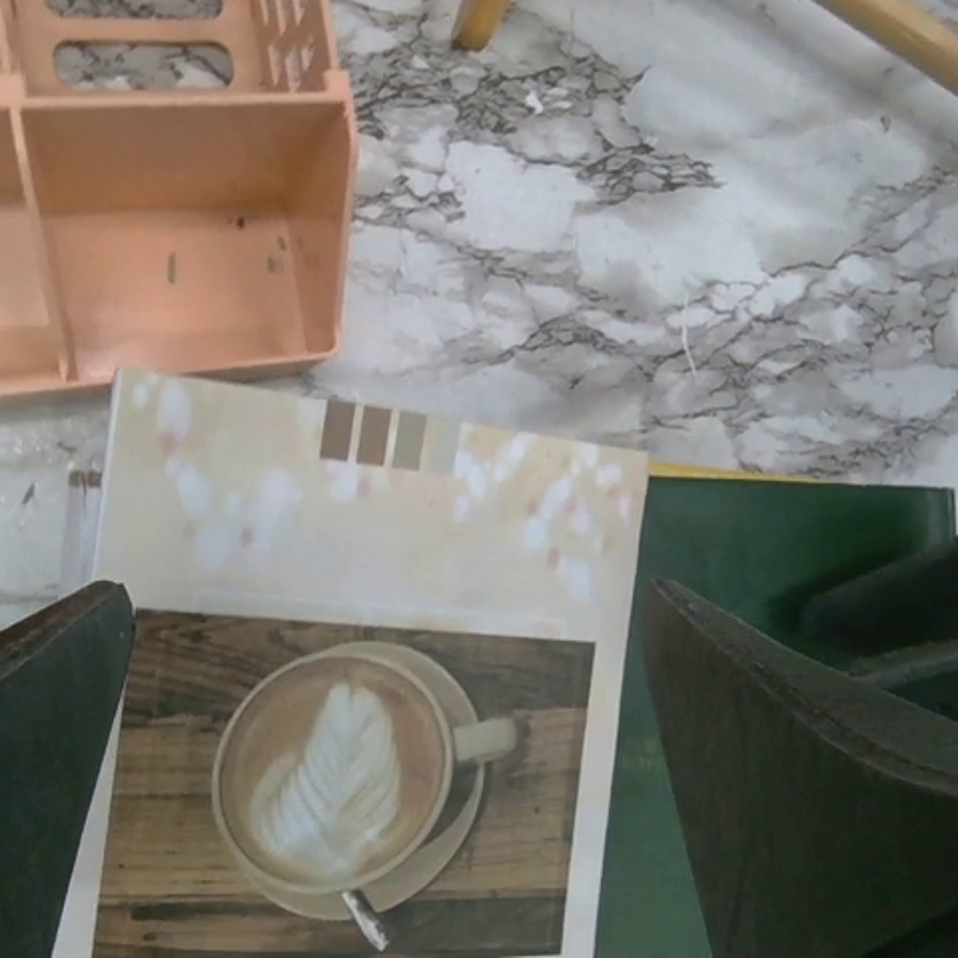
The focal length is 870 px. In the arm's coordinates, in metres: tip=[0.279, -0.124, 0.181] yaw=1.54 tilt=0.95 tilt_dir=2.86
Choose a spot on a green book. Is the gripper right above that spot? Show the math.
Green book: pixel (755, 539)
Where the gripper would land: (289, 572)
Offset right in the picture ≈ 0.173 m
Offset up in the picture ≈ 0.006 m
Picture right, in the arm's axes = (cos(yaw), sin(yaw)) = (cos(1.54), sin(1.54)) = (0.031, 1.000)
Picture up, in the arm's axes = (-sin(yaw), cos(yaw)) = (-1.000, 0.031)
Move = offset right × picture right + offset up × picture up = 0.173 × (0.031, 1.000) + 0.006 × (-1.000, 0.031) = (-0.001, 0.173) m
Target = tip + move = (0.279, -0.124) + (-0.001, 0.173) = (0.278, 0.049) m
Length of the move = √((-0.001)² + 0.173²) = 0.173 m
Lined up (within 0.02 m)? 0.173 ≥ 0.02, so no
